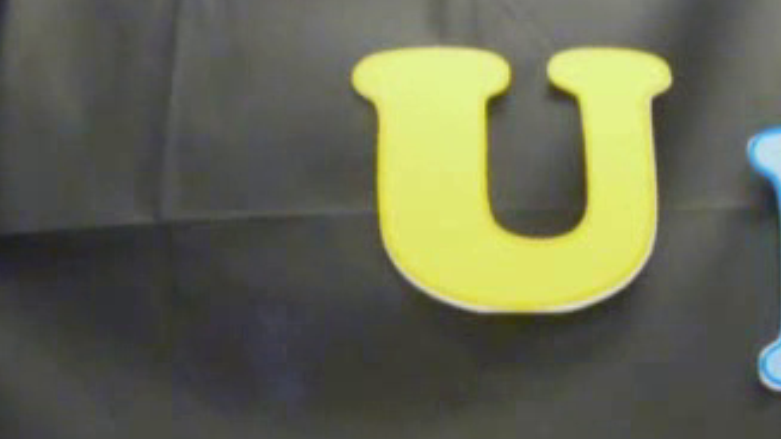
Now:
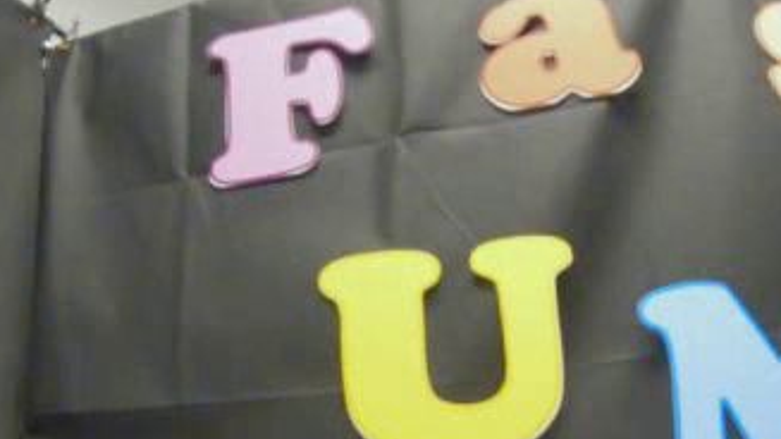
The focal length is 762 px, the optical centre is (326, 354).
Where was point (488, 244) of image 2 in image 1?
[570, 53]
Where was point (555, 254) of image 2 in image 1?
[651, 73]
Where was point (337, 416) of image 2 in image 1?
[367, 243]
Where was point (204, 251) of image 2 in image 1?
[202, 42]
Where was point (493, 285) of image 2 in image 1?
[574, 100]
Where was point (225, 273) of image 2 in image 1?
[229, 67]
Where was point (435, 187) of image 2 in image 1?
out of view
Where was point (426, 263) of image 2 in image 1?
[493, 66]
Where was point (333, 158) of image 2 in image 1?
out of view
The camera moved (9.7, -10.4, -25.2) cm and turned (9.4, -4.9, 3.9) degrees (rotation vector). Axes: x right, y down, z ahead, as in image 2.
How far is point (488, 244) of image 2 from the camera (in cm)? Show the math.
Match in image 1: (570, 53)
Lens distortion: too large to triangulate
Estimated depth ≈ 109.6 cm
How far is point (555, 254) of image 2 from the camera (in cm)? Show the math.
Match in image 1: (651, 73)
Lens distortion: too large to triangulate
Estimated depth ≈ 105.7 cm
